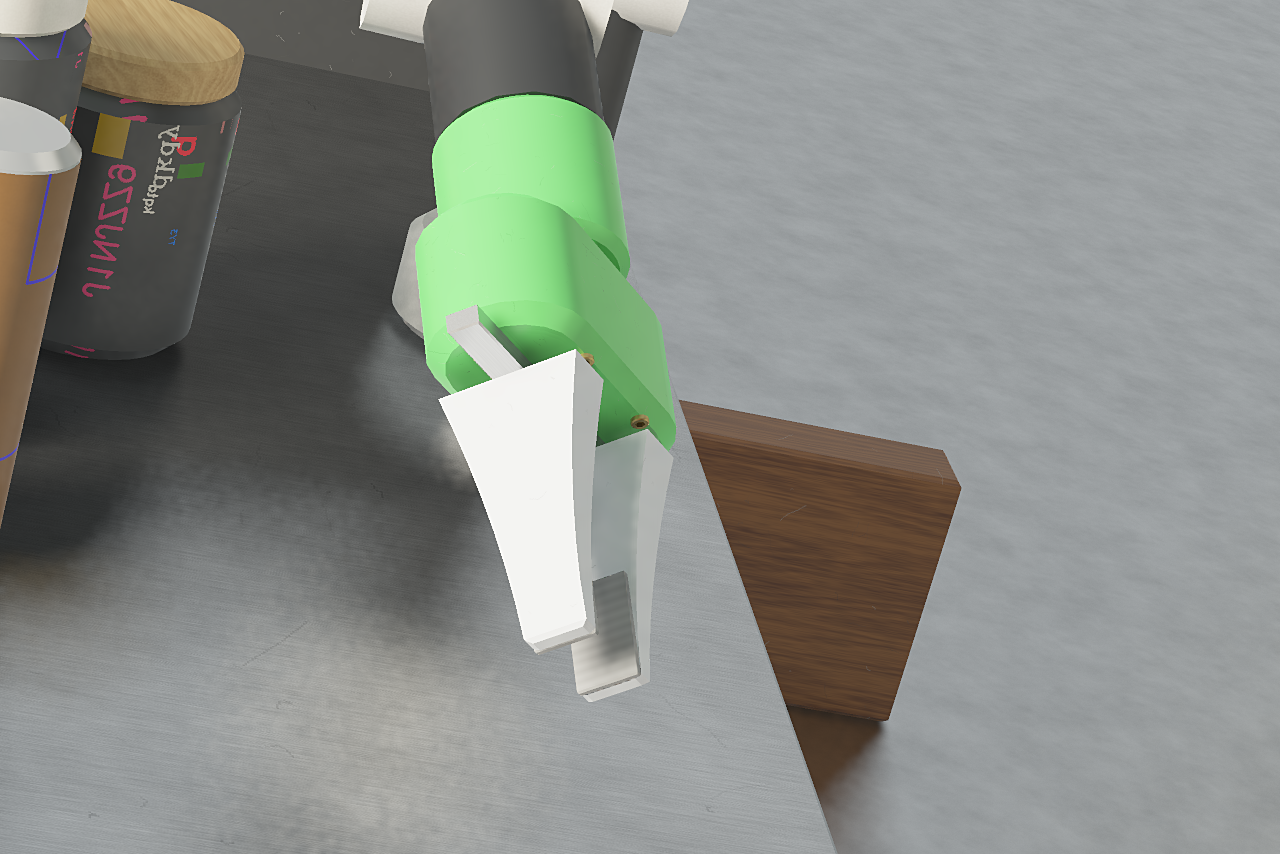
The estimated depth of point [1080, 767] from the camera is 11 ft.
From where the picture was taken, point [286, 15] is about 6 ft away.
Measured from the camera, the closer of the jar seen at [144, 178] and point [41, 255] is point [41, 255].
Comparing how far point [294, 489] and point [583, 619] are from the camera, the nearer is point [583, 619].
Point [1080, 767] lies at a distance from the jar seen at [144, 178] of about 7 ft.
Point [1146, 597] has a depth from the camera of 12 ft.
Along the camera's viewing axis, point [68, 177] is 4 ft out.
